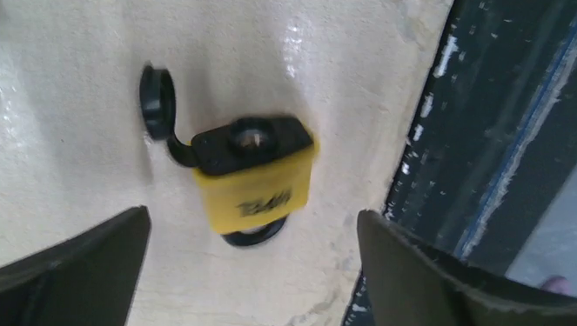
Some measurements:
Input: Camera distance of the point at x=405, y=170 in cm? Tell me briefly.
Output: From the viewpoint of this photo, the point at x=405, y=170 is 19.3 cm away.
Input: Camera distance of the point at x=144, y=129 in cm? Tell me briefly.
Output: From the viewpoint of this photo, the point at x=144, y=129 is 14.6 cm away.
Input: Camera distance of the point at x=20, y=50 in cm? Tell me briefly.
Output: From the viewpoint of this photo, the point at x=20, y=50 is 11.9 cm away.
Input: Camera distance of the point at x=226, y=47 in cm? Tell me briefly.
Output: From the viewpoint of this photo, the point at x=226, y=47 is 13.8 cm away.
Input: Camera distance of the point at x=558, y=58 in cm? Tell me briefly.
Output: From the viewpoint of this photo, the point at x=558, y=58 is 17.5 cm away.
